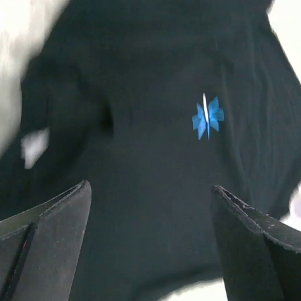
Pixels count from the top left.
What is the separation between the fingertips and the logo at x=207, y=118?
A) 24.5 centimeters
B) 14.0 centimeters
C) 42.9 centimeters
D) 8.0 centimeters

A

